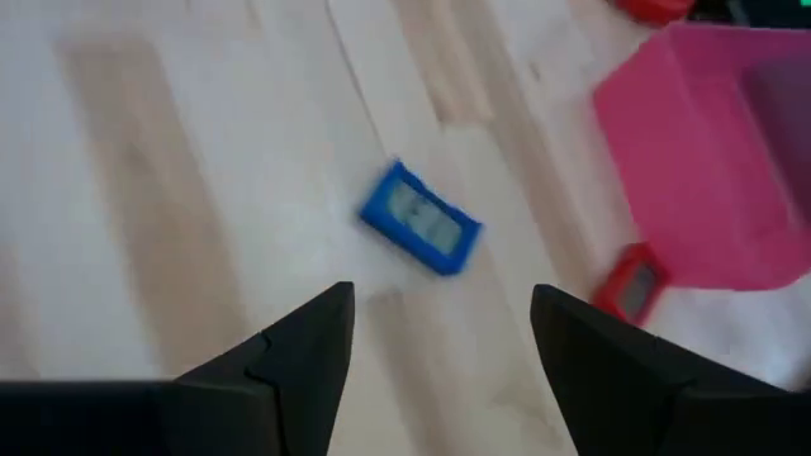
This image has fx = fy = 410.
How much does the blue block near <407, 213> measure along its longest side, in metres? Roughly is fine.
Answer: About 0.06 metres.
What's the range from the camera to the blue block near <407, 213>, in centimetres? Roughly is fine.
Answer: About 21 centimetres.
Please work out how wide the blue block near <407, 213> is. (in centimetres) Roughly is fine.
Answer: About 3 centimetres.
